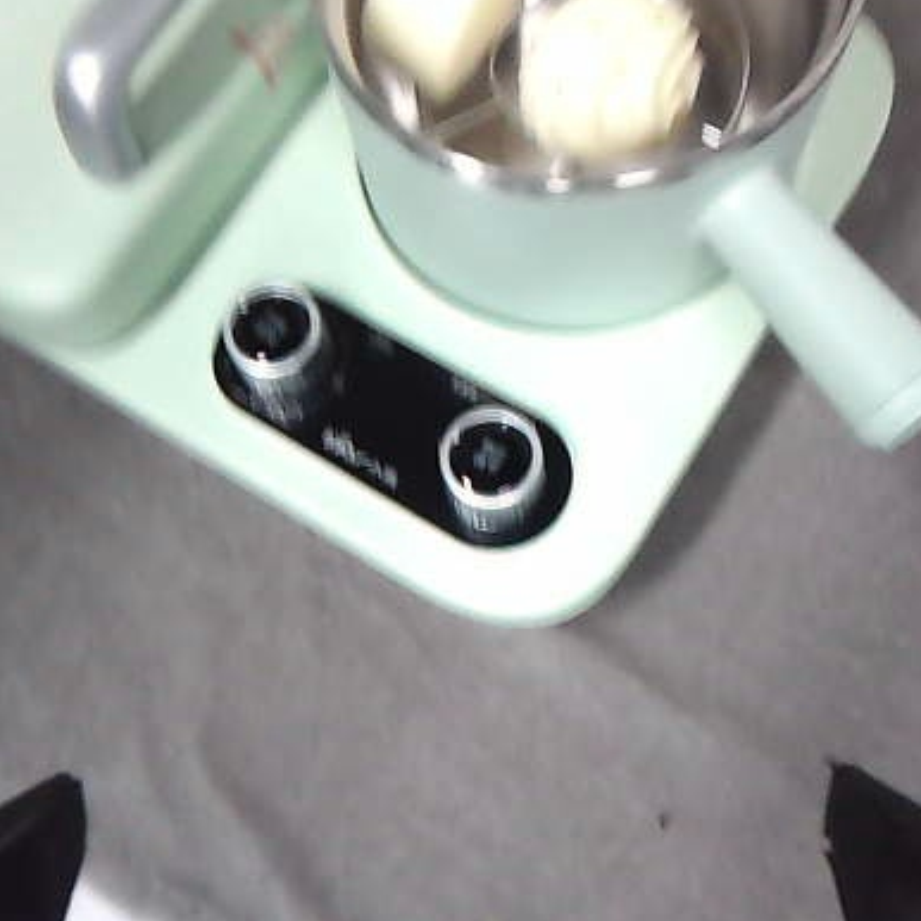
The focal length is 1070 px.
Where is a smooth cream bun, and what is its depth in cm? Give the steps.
Pixel: (436, 24)
Edge pixels: (372, 42), (498, 42)
Size in pixels = 498 − 372 = 126 px
Actual size ≈ 4.0 cm
Distance = focal length × actual size / size in pixels = 1070 × 4.0 / 126 = 34.0 cm
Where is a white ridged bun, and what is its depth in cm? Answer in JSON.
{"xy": [612, 63], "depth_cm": 31.9}
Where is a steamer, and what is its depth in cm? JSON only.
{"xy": [627, 232], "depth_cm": 30.4}
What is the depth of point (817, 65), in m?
0.288
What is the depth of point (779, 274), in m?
0.299
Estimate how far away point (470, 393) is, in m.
0.359
